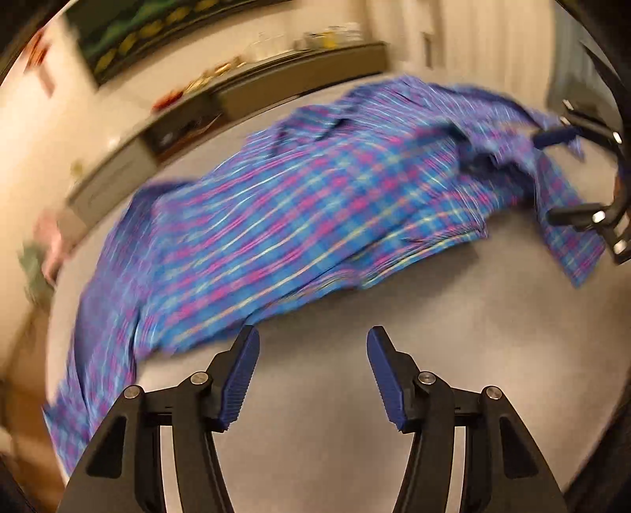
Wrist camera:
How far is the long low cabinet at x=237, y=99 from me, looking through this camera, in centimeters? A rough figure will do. 110 cm.
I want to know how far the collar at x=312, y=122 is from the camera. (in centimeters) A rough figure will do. 32 cm.
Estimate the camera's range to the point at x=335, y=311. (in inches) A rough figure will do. 8 in.
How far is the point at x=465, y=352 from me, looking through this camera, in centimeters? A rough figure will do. 17 cm.
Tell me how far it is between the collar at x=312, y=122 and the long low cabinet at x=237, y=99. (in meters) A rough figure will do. 1.16 m.
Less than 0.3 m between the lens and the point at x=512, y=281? Yes.
